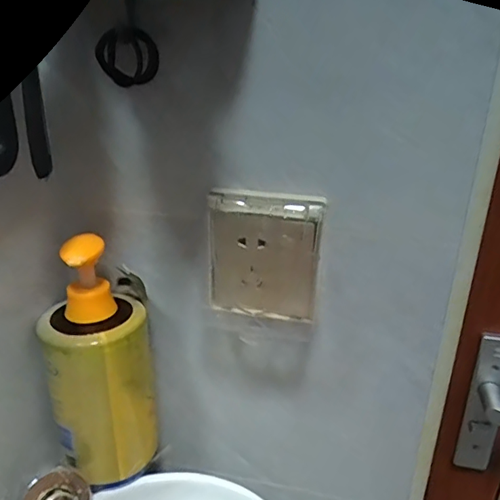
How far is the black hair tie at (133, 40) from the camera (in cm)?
36.4
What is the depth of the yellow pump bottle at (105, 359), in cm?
46.0
